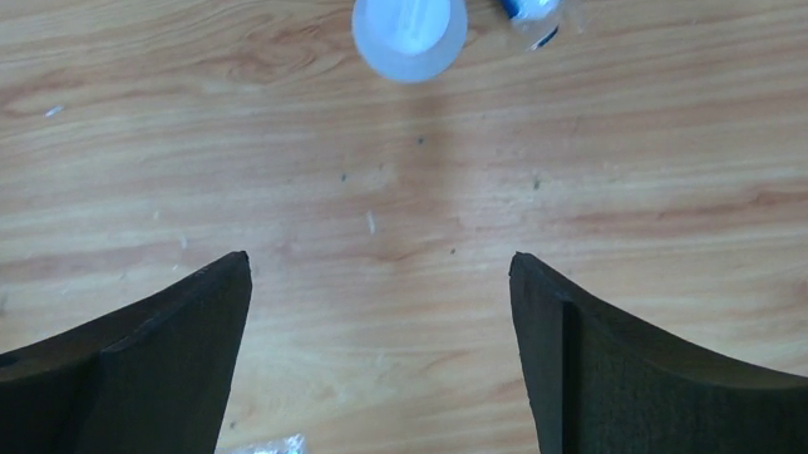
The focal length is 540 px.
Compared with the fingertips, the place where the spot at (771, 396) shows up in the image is lower.
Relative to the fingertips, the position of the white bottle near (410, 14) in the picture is higher.
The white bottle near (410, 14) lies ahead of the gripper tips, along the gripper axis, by 8 cm.
